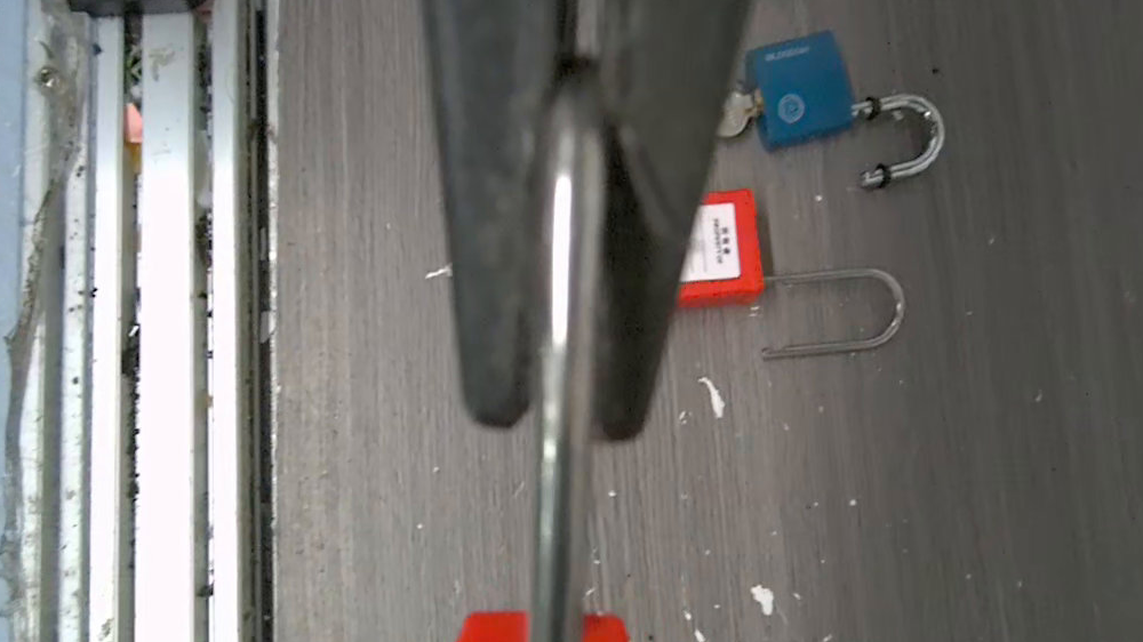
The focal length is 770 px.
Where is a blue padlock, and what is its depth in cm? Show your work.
Position in the image: (799, 77)
Opposite edges: (786, 41), (812, 137)
Span in pixels = √((812 − 786)² + (137 − 41)²) = 99 px
Actual span ≈ 3.8 cm
Depth = focal length × actual span / span in pixels = 770 × 3.8 / 99 = 29.6 cm
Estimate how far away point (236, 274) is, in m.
0.316
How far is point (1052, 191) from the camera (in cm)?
31.2
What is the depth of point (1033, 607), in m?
0.295
